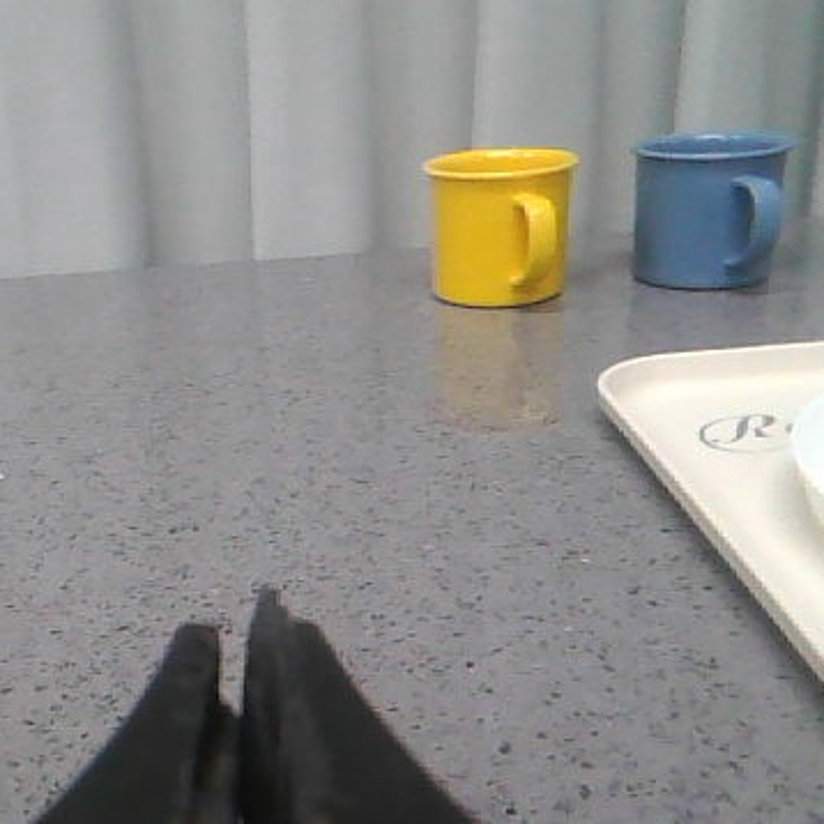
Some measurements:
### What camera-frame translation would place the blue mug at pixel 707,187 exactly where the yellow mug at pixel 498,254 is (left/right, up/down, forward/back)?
left: 97 millimetres; down: 29 millimetres; forward: 15 millimetres

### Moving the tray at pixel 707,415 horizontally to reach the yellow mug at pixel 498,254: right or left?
left

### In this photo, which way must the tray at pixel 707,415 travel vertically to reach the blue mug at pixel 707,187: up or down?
up

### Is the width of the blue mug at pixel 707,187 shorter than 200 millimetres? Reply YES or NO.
YES

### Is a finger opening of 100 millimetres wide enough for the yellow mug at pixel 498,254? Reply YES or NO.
YES

